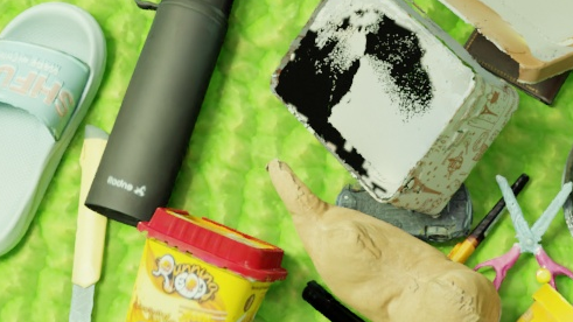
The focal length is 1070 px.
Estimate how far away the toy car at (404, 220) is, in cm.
92.5
